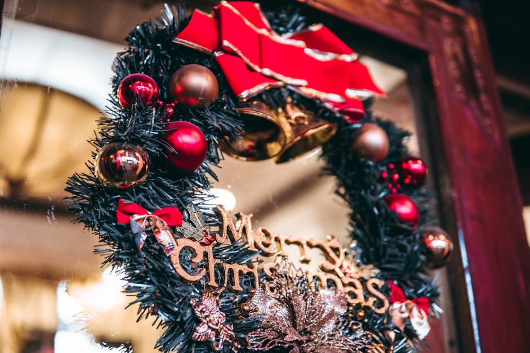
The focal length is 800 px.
Input: how wide would u say the gold bell at x=256, y=134 is
Output: 6.0 centimetres
Input: Work out whether the red satin bow at x=138, y=209 or the gold bell at x=256, y=134 is the more distant one.
Output: The gold bell
Input: Measure the red satin bow at x=138, y=209 for me, longest side.
Output: 5.6 centimetres
